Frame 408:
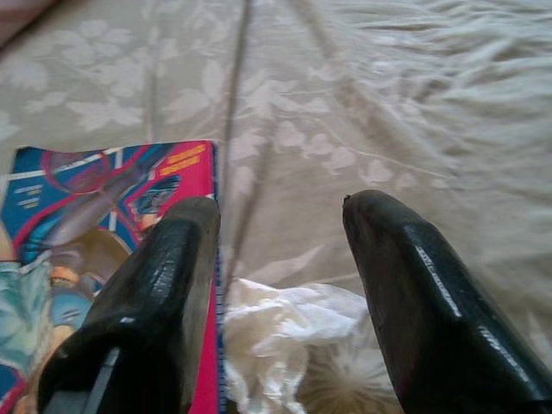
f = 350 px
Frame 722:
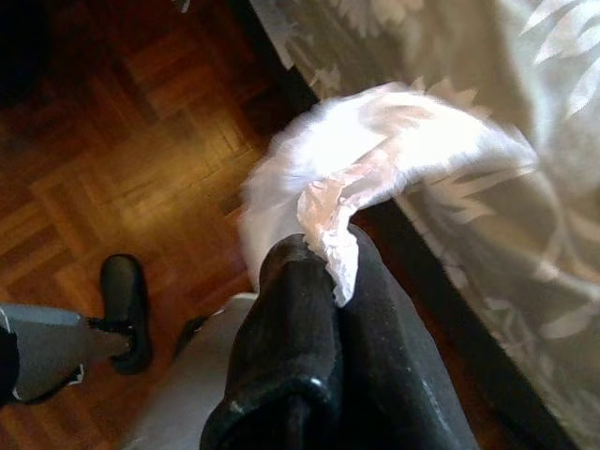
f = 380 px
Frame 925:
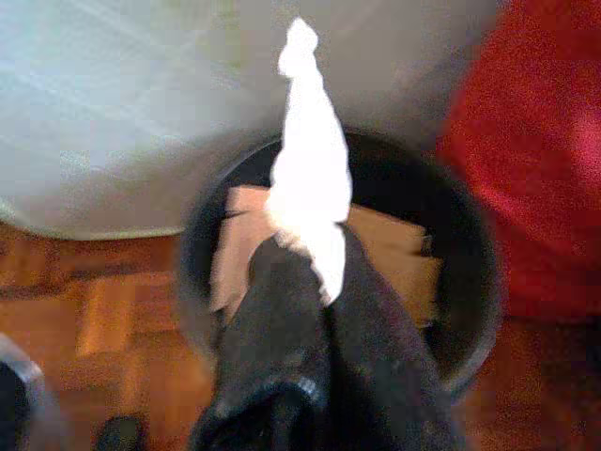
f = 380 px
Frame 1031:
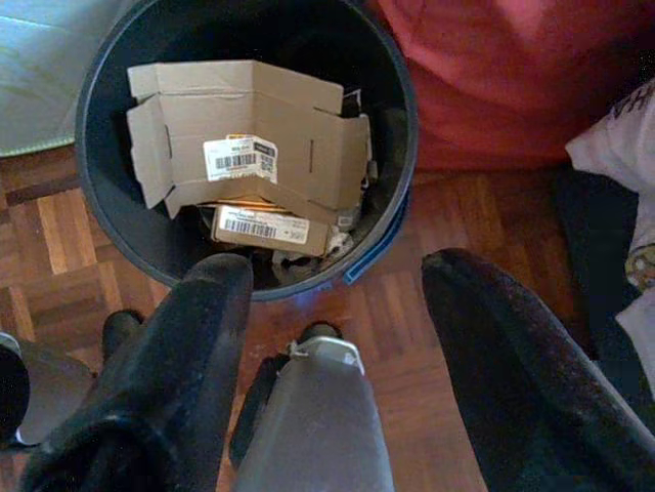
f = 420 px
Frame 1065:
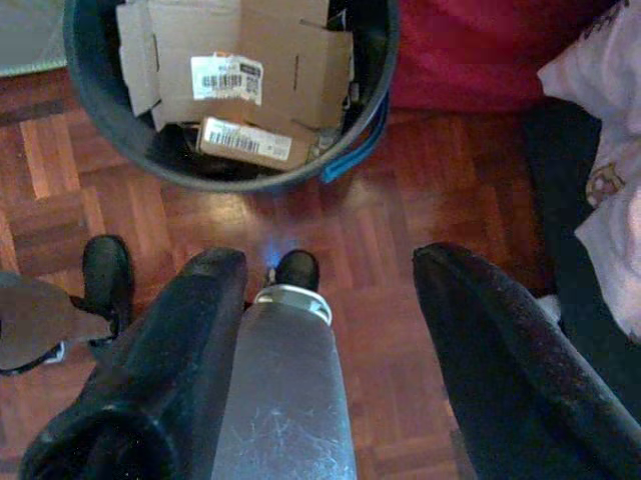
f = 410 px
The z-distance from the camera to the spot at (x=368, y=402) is 66.4 cm.
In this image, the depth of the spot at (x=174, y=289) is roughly 7.1 cm.
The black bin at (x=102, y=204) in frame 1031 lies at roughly 36.3 cm from the camera.
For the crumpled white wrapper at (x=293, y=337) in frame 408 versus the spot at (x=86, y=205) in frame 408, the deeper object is the spot at (x=86, y=205) in frame 408.
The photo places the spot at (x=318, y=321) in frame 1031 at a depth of 65.1 cm.
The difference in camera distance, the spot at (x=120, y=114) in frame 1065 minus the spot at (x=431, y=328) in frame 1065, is 32.7 cm.
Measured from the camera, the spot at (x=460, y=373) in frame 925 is 29.3 cm away.
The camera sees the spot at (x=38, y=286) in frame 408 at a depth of 21.7 cm.
